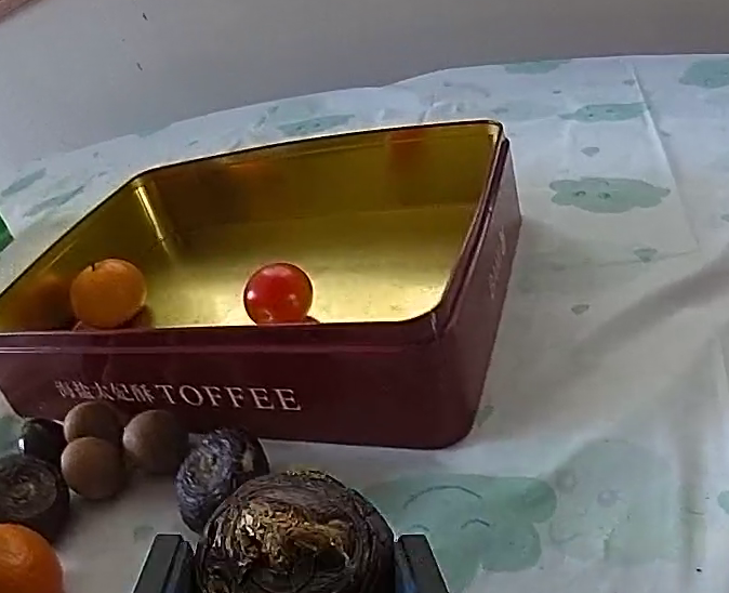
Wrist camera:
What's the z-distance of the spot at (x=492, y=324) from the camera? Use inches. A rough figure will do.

About 10 in.

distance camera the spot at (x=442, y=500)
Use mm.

About 194 mm.

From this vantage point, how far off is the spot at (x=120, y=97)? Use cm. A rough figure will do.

About 87 cm.

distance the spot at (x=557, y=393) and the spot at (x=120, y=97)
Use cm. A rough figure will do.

About 82 cm.

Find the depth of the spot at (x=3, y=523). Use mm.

About 205 mm.

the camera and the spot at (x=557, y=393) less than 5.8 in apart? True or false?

False.

